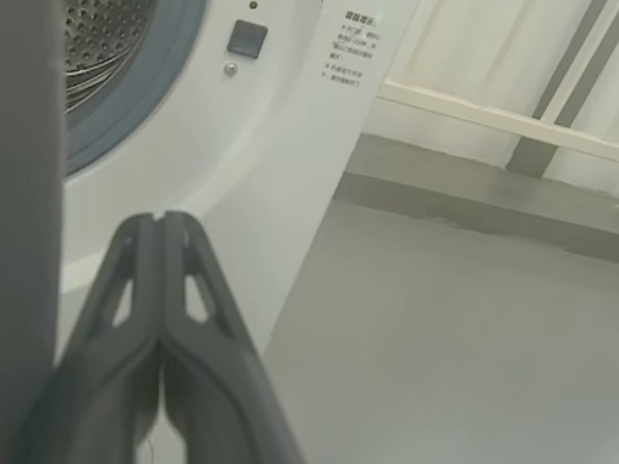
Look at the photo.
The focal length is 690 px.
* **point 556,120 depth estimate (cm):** 172
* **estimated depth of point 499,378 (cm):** 113
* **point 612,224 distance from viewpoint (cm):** 178
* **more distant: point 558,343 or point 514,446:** point 558,343
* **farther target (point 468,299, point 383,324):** point 468,299
